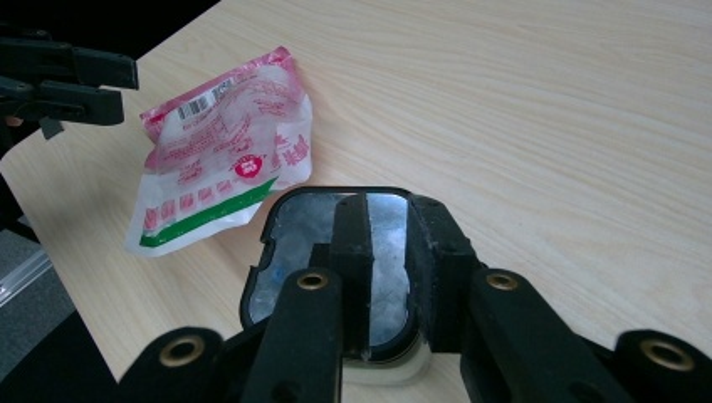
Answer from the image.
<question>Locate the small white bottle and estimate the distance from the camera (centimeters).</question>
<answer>I don't see a small white bottle.</answer>
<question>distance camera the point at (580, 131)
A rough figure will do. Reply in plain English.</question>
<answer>Around 26 cm.</answer>
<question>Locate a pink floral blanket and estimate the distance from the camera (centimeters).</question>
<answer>The camera can't see the pink floral blanket from here.</answer>
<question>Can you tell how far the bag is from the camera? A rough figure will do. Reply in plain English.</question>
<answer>Looks like 26 cm.</answer>
